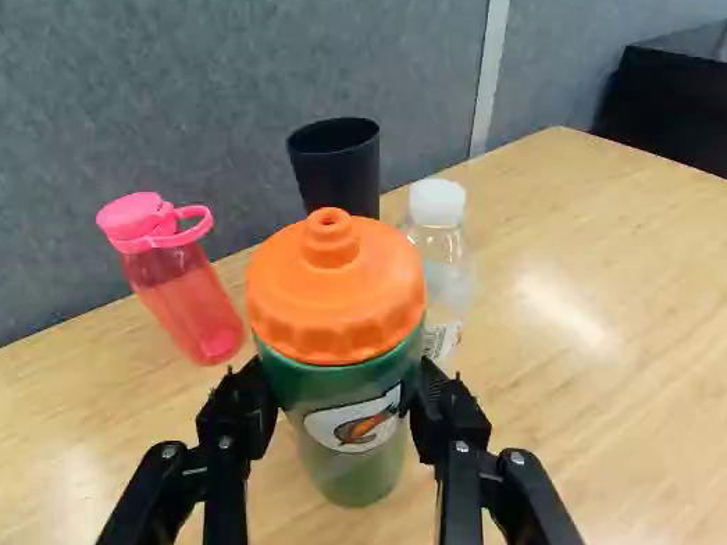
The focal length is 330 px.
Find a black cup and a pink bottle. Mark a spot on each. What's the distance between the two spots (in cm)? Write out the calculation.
Black cup: at (337, 138), depth ≈ 33.1 cm
Pink bottle: at (167, 269), depth ≈ 26.1 cm
Offset across the image ≈ 19.2 cm
Depth offset = 33.1 − 26.1 = 7.0 cm
Distance = √(offset across the image² + depth offset²) = √(19.2² + 7.0²) = 20.4 cm
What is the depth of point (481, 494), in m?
0.113
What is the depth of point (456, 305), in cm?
18.4
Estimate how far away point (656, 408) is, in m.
0.258
